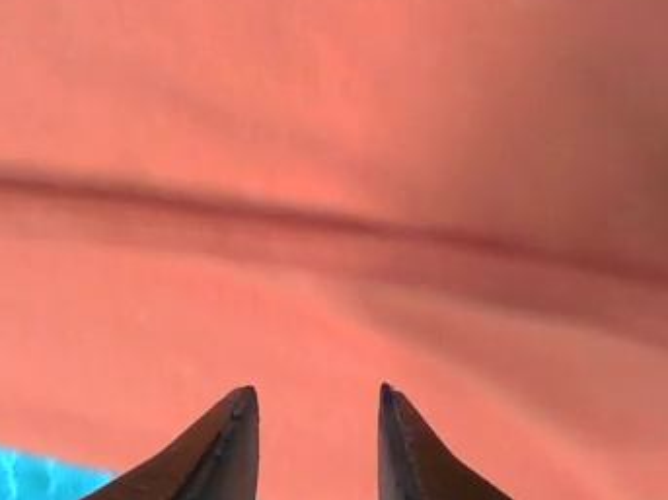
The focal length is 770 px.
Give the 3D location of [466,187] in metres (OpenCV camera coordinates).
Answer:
(0.028, -0.013, 0.162)

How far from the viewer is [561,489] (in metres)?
0.210

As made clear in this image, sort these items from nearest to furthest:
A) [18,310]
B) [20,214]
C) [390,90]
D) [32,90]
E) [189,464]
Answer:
[189,464], [390,90], [32,90], [20,214], [18,310]

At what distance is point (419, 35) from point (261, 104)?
1.43 inches

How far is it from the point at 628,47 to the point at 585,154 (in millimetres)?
22

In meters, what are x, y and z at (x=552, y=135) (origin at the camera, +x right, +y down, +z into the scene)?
(0.042, -0.022, 0.150)

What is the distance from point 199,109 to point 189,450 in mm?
84

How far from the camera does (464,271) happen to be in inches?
6.85

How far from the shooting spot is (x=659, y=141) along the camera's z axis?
14.5 centimetres

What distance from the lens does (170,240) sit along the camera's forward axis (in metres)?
0.191

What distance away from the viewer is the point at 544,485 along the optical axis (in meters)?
0.210

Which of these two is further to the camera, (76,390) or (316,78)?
(76,390)

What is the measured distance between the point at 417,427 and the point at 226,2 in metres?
0.089

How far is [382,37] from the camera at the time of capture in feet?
0.486

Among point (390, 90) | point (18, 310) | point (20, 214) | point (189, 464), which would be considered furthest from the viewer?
point (18, 310)

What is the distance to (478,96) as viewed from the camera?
150 millimetres

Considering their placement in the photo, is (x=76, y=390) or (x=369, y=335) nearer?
(x=369, y=335)

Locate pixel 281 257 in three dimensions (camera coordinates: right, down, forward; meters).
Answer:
(-0.013, 0.002, 0.186)

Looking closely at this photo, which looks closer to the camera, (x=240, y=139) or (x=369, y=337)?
(x=240, y=139)

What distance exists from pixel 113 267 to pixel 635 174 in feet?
0.423

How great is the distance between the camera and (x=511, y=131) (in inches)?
5.98

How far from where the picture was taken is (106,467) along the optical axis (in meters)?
0.261
